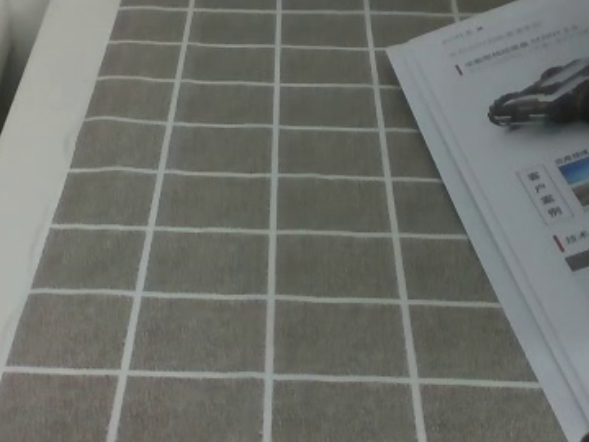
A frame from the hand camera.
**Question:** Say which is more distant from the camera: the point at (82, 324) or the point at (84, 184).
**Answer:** point at (84, 184)

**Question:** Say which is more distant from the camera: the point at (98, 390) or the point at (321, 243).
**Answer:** point at (321, 243)

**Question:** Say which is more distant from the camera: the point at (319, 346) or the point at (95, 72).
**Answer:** point at (95, 72)

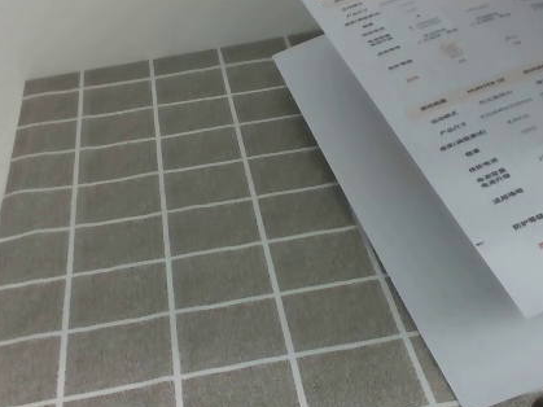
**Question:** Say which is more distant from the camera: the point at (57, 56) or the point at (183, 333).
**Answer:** point at (57, 56)

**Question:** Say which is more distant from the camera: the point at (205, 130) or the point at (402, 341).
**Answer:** point at (205, 130)

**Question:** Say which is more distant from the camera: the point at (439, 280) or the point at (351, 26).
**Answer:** point at (351, 26)

